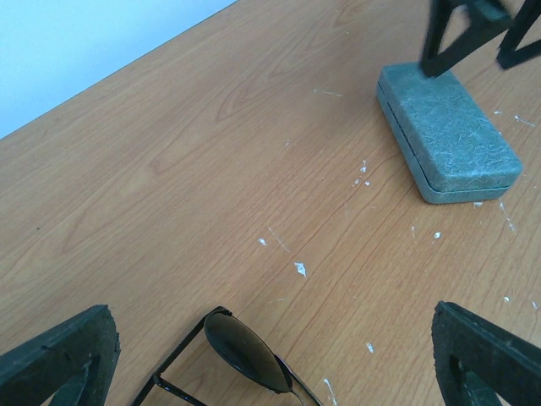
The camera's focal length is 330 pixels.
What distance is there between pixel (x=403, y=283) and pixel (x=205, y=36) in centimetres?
43.9

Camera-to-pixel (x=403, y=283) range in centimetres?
23.4

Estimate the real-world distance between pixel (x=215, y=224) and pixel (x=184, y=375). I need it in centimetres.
11.7

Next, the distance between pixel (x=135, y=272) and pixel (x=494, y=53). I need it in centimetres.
45.9

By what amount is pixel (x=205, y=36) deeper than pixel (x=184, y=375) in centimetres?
27.5

